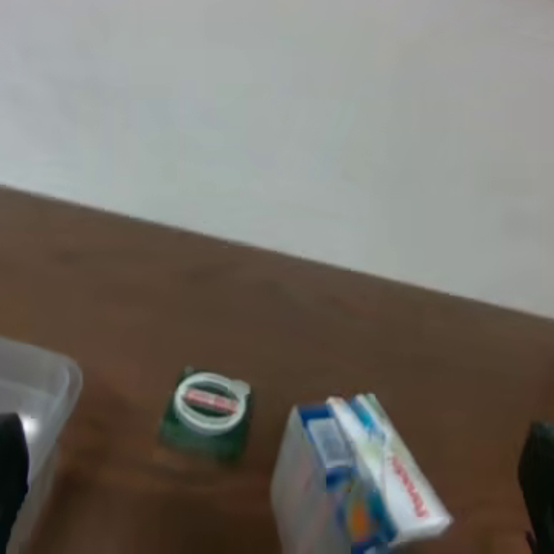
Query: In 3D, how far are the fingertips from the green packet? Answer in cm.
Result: 30.5 cm
